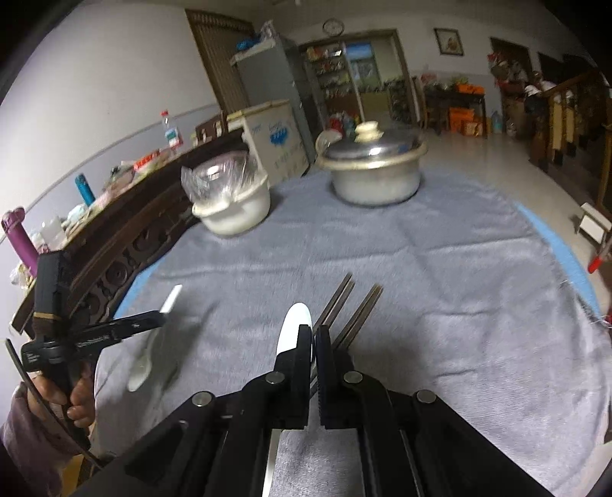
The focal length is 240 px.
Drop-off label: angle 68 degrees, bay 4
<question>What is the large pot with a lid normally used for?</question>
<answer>It is normally used for cooking food.</answer>
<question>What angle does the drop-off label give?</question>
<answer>68 degrees</answer>
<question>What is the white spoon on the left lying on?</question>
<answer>It is lying on the grey cloth that covers the table.</answer>
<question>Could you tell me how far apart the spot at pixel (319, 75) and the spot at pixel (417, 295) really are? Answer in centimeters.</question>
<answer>approximately 468.7 centimeters</answer>
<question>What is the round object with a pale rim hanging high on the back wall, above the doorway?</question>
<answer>It is a wall clock.</answer>
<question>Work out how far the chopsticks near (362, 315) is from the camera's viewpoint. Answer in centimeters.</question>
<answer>approximately 25.0 centimeters</answer>
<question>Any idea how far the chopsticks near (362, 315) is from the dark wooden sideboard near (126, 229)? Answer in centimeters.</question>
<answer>approximately 54.6 centimeters</answer>
